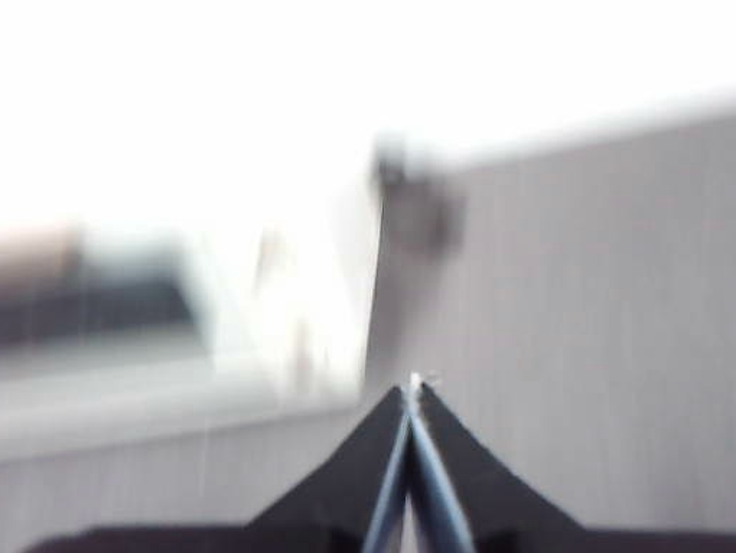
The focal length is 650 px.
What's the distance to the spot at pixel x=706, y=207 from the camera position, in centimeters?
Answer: I'd estimate 60.4 centimeters.
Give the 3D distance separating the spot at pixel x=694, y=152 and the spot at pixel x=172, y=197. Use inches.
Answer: ~21.6 inches
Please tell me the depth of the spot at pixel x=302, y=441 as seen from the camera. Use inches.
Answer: Its depth is about 19.5 inches.
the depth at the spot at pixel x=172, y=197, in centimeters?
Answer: Its depth is about 41.0 centimeters.
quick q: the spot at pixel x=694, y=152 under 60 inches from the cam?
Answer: yes
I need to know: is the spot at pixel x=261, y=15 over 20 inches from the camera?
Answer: yes
